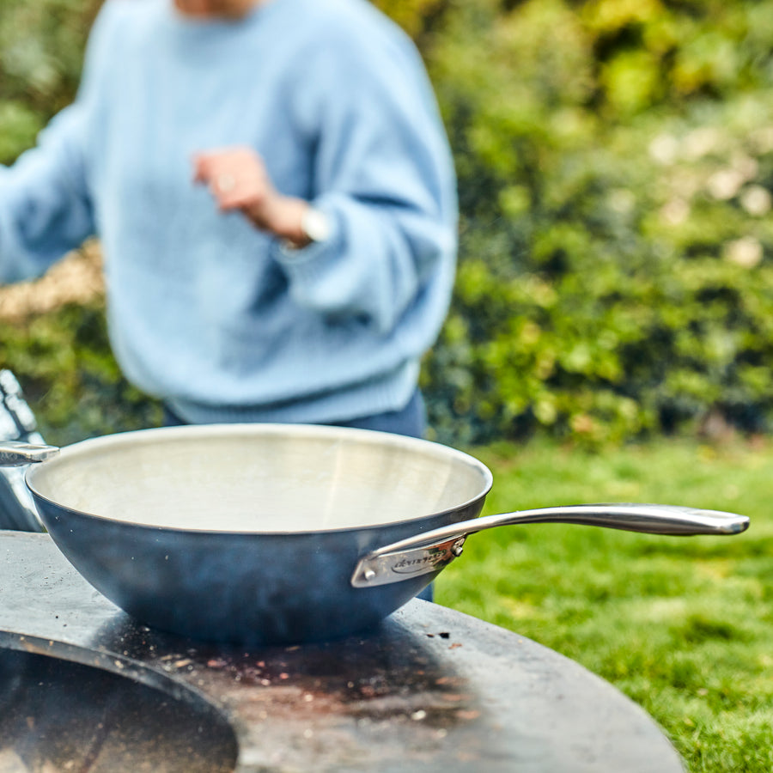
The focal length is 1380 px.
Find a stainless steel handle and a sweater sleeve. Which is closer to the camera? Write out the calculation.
Stainless steel handle: at (592, 514), depth ≈ 85.3 cm
Sweater sleeve: at (378, 189), depth ≈ 132.1 cm
Comparison: 85.3 < 132.1
Closer to the camera: stainless steel handle
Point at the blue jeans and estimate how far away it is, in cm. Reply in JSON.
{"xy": [380, 423], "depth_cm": 145.9}
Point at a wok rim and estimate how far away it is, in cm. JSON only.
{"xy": [261, 430], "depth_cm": 106.5}
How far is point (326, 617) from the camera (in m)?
0.874
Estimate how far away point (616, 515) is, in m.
0.853
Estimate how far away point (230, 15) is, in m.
1.420
